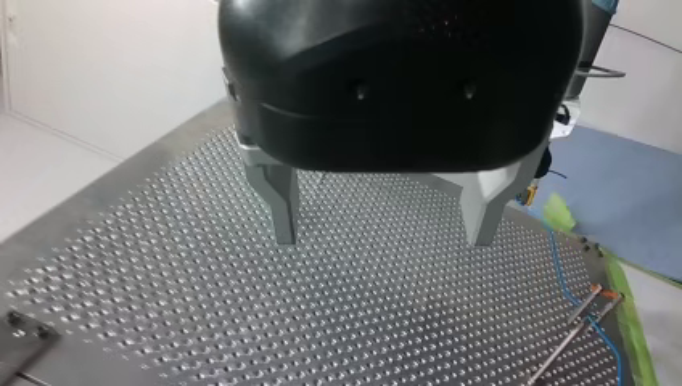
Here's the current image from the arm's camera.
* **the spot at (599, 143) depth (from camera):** 4.3 feet
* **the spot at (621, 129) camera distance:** 5.0 feet
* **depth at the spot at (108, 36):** 5.2 feet
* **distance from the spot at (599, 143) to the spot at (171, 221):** 3.7 feet
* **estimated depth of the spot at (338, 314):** 2.0 feet
